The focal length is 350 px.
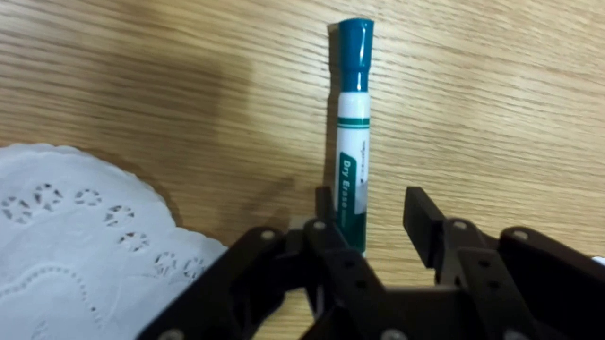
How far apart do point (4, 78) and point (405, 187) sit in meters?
0.213

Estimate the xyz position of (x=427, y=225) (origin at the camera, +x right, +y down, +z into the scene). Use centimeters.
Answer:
(4.9, 2.2, 13.9)

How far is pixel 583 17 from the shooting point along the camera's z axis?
0.705 ft

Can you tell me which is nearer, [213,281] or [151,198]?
[213,281]

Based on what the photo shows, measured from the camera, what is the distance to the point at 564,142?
234mm

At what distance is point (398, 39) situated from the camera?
193mm

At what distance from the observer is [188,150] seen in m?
0.182

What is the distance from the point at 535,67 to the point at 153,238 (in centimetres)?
24.6

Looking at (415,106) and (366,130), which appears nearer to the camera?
(366,130)

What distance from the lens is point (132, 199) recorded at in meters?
0.176

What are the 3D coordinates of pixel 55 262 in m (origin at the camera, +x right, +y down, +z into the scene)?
(-0.124, 0.045, 0.172)

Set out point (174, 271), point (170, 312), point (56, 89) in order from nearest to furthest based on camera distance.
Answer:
point (170, 312) → point (56, 89) → point (174, 271)

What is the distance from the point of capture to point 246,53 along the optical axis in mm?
177

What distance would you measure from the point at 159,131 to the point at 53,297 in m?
0.100

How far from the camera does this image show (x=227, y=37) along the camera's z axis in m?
0.174

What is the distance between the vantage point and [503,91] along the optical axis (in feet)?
0.702

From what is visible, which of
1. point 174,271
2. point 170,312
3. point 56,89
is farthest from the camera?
point 174,271

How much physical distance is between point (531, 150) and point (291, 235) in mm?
189

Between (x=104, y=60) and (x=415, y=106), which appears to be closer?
(x=104, y=60)

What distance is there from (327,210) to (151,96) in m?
0.105

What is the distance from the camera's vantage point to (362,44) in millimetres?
167

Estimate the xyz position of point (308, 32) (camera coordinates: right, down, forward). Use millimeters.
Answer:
(1, -72, 181)

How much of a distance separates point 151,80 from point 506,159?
21.8 centimetres
